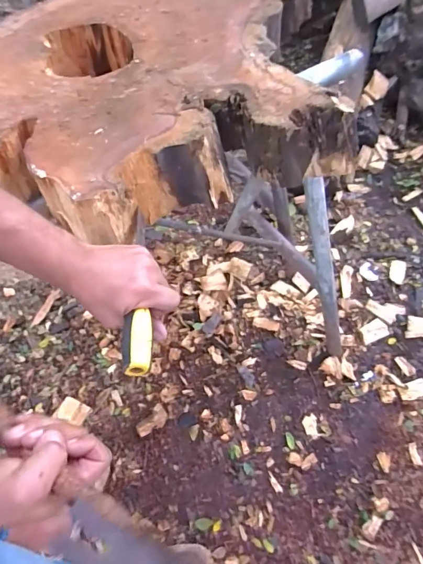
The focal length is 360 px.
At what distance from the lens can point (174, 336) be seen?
1305 mm

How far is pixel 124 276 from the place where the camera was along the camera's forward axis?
38.8cm

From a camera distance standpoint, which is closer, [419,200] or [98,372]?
[98,372]

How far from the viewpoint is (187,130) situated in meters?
0.499

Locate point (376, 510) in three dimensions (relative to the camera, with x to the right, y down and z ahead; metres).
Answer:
(0.476, 0.660, 1.042)

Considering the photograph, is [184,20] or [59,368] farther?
[59,368]

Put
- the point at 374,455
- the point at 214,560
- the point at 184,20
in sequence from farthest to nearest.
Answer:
the point at 374,455 > the point at 214,560 > the point at 184,20

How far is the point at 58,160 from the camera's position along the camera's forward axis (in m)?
0.483

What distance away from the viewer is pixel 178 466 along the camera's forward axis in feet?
3.733

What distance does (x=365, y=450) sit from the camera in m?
1.121

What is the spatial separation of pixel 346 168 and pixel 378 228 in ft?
3.511

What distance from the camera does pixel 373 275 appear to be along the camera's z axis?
1.414 m

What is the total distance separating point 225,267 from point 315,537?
0.918m

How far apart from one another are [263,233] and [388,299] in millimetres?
559

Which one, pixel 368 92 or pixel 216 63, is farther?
pixel 368 92

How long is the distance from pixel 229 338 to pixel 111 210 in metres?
0.917

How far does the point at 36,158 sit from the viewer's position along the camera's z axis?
489 millimetres

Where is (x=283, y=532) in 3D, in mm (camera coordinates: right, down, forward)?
(206, 718, 1036)

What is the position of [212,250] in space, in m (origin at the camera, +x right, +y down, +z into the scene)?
(0.003, -0.135, 1.541)

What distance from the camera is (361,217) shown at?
1.541m

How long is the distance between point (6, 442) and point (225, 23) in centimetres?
71.9

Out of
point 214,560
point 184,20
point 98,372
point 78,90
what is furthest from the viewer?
point 98,372

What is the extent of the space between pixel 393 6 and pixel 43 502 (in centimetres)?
212.0
